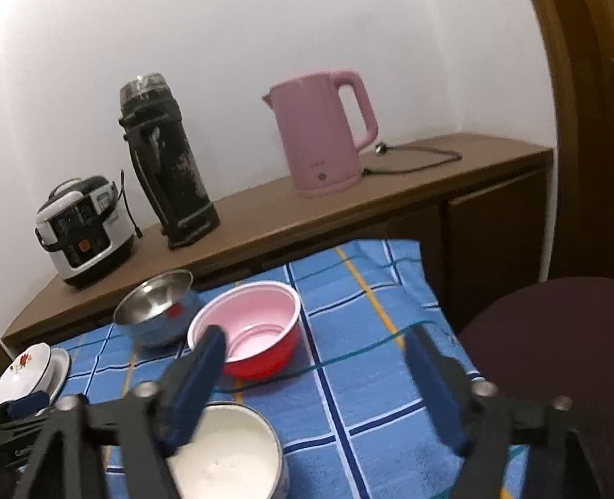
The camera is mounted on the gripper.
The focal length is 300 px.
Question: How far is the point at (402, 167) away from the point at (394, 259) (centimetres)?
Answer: approximately 26.1 centimetres

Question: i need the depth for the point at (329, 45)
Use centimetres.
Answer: approximately 68.1 centimetres

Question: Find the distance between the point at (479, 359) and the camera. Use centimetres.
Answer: approximately 34.0 centimetres

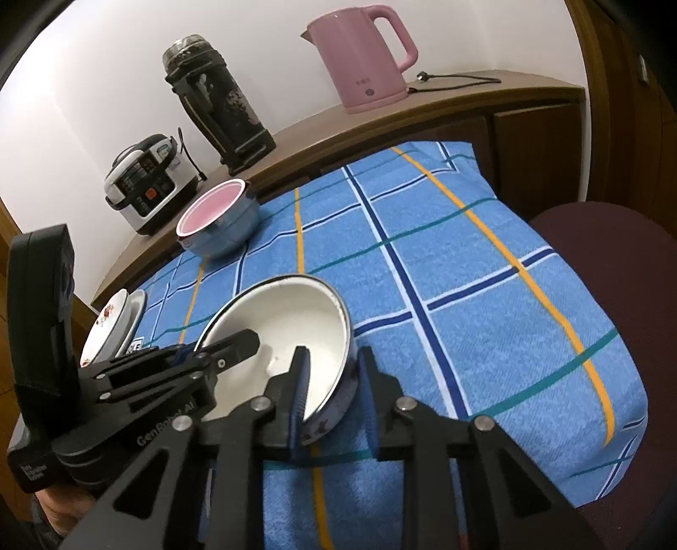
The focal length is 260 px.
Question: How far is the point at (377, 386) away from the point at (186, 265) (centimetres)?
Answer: approximately 38.9 centimetres

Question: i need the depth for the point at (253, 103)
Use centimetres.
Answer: approximately 59.1 centimetres

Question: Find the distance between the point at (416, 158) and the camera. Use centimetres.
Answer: approximately 28.5 centimetres

